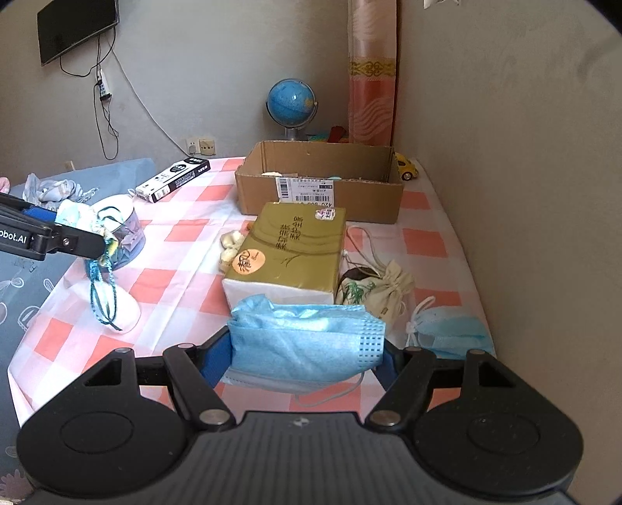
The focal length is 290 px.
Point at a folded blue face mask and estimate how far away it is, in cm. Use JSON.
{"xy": [307, 338], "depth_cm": 11.7}
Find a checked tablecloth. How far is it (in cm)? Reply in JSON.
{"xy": [186, 279], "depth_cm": 32.4}
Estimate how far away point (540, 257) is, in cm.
18.3
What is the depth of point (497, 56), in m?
0.205
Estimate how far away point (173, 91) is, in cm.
116.9
